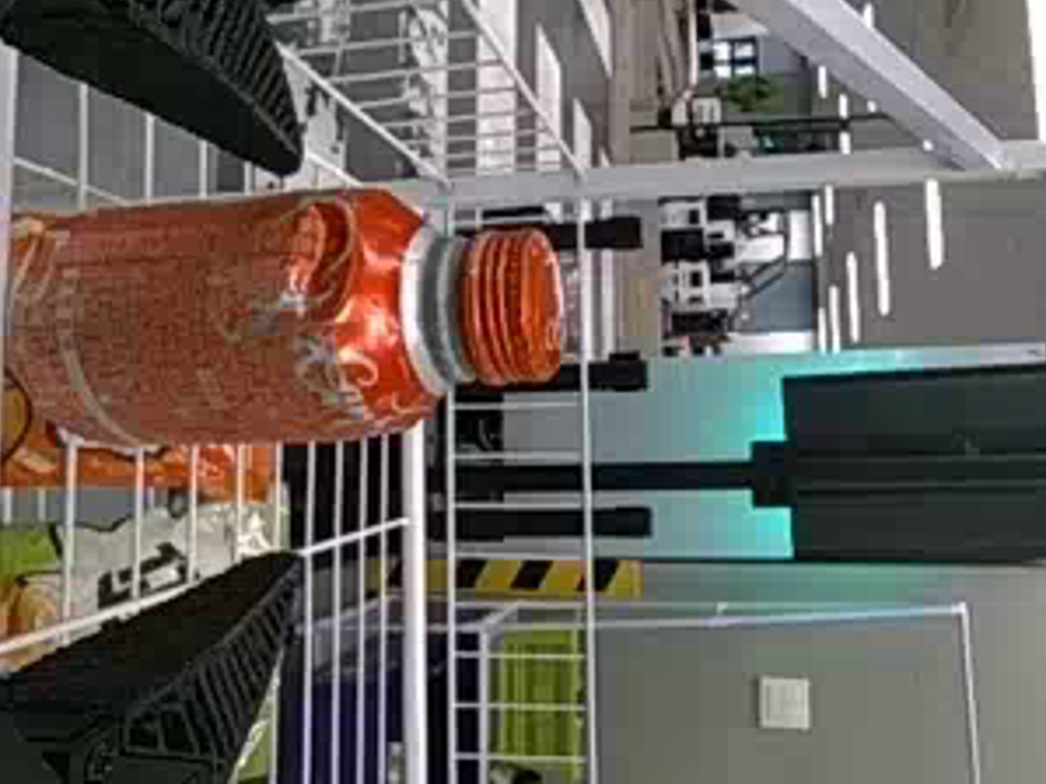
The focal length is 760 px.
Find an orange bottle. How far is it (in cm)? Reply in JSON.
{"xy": [278, 316], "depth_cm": 16.8}
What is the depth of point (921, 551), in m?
1.260
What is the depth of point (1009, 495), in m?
1.230
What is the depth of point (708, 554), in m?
1.967
